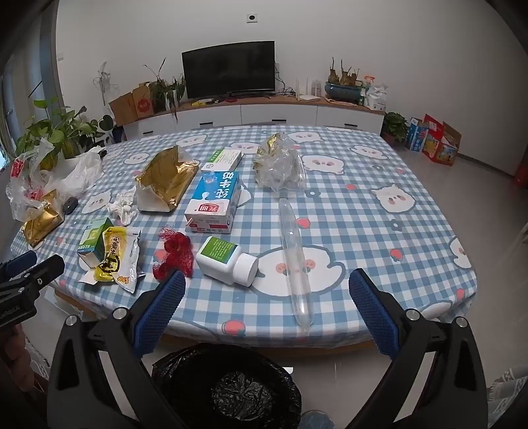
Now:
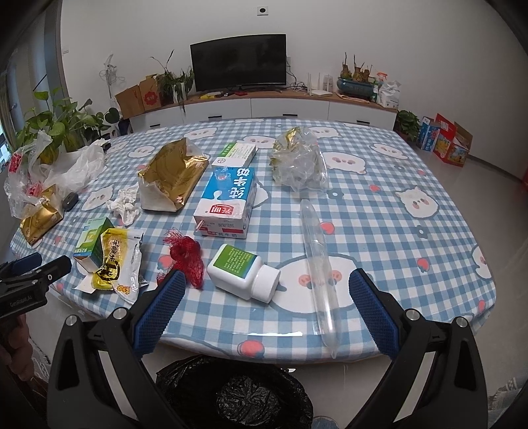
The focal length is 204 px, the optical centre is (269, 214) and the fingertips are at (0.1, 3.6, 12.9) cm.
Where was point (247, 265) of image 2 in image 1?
[229, 253]
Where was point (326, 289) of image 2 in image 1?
[300, 275]
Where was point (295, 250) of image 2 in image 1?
[273, 242]
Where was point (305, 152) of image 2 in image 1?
[283, 156]
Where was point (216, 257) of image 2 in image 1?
[203, 247]
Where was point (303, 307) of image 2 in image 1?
[280, 291]
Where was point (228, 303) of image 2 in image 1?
[214, 288]
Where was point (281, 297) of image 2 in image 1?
[261, 282]
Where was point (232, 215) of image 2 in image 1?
[217, 212]
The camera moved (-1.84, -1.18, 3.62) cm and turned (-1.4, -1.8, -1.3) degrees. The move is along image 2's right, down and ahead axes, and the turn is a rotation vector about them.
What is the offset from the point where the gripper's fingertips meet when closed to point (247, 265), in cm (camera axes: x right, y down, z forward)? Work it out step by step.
Match in image 1: (229, 253)
Lens distortion: small
Without the rotation = (229, 253) rotated by (1.4, 1.8, 1.3) degrees = (235, 247)
Parallax in y = 247 - 265 = -18 px
Pixels from centre = 247 - 214 = 33 px
Depth = (focal length * move down - pixels from centre * move ahead) / parallax = (204 * (-1.18) - 33 * 3.62) / (-18) = (-240.72 - 119.46) / (-18) = -360.18 / (-18) = 20.0 cm
Right of the camera = (x - centre x) * depth / focal length = (247 - 269) * 20.0 / 204 = -2.2 cm
Down from the camera = (y - centre y) * depth / focal length = (265 - 214) * 20.0 / 204 = 5.0 cm
Offset = (right, down, depth) - fingertips = (-2.2, 5.0, 20.0) - (0.1, 3.6, 12.9) = (-2.3, 1.4, 7.1) cm
Between the fingers? no
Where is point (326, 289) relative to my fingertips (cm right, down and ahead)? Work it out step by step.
Match in image 1: (300, 275)
Lens distortion: too large to triangulate
Depth by eye: about 21.3 cm
Right of the camera: about 6.4 cm
Down from the camera: about 8.4 cm
Offset = (right, down, depth) - fingertips = (6.4, 8.4, 21.3) - (0.1, 3.6, 12.9) = (6.3, 4.8, 8.4) cm
Between the fingers? no
